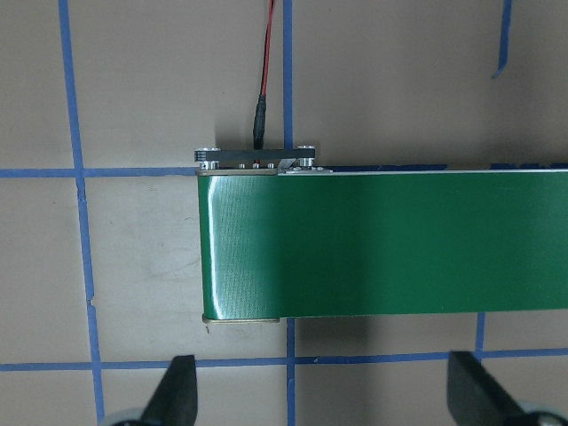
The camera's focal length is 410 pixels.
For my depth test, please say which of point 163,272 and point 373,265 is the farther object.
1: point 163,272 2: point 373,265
1
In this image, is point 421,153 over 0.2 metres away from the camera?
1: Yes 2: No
1
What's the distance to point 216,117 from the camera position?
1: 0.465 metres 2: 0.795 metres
1
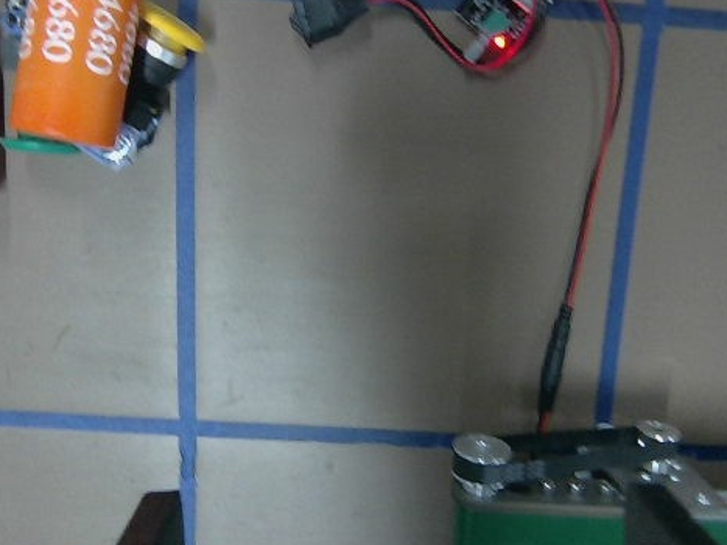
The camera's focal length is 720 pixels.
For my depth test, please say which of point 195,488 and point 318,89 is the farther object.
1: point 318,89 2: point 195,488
2
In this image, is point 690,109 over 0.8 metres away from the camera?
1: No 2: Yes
1
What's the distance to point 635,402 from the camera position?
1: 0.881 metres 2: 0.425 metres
2
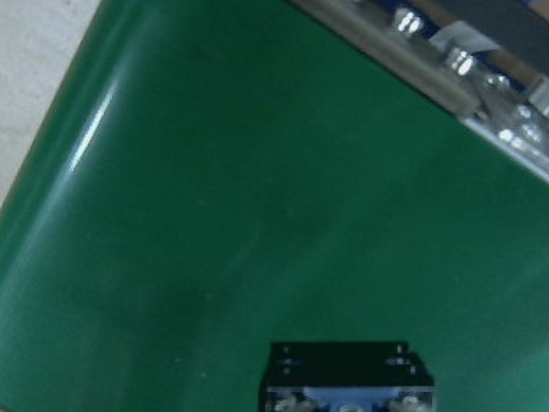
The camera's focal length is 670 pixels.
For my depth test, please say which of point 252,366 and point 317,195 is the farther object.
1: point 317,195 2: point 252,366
2
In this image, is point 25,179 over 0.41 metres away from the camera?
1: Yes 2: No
2
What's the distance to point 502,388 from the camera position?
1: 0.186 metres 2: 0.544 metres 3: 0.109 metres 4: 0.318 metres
1
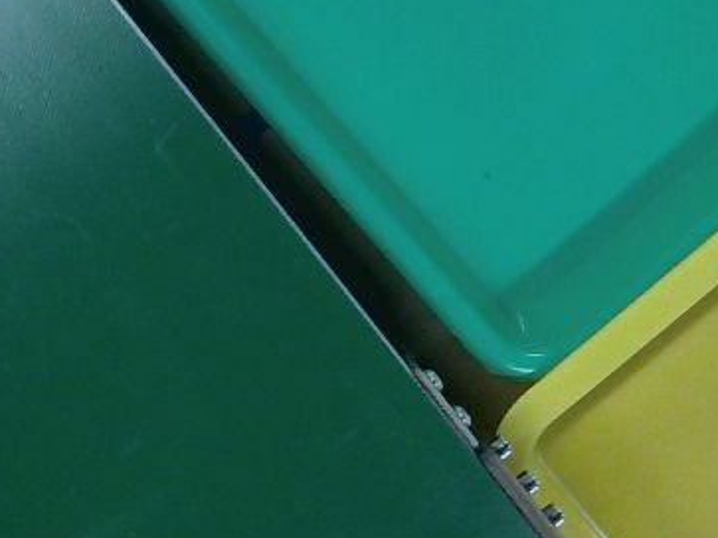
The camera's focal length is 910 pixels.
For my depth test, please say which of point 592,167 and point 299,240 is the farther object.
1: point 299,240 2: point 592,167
2
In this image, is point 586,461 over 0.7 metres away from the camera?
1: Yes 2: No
2
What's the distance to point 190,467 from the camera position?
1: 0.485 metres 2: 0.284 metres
2
